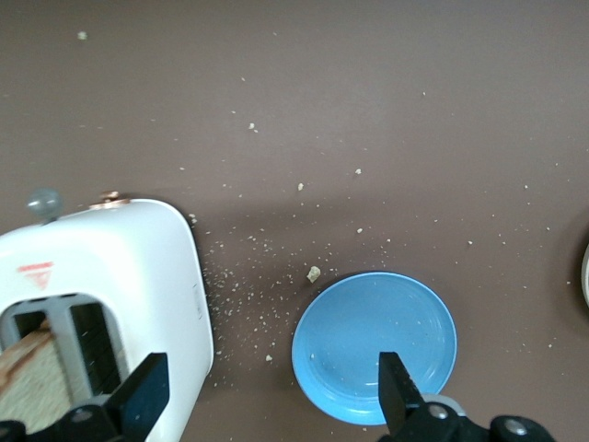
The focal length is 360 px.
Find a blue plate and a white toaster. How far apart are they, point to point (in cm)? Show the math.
Blue plate: pixel (371, 313), depth: about 43.3 cm
White toaster: pixel (111, 269), depth: about 25.7 cm
Offset in the image plane: about 23.7 cm
Depth offset = 43.3 - 25.7 = 17.6 cm
Distance = sqrt(offset in the image plane^2 + depth offset^2) = sqrt(23.7^2 + 17.6^2) = 29.5 cm
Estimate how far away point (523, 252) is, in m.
0.436
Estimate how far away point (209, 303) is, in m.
0.431
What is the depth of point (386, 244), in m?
0.427
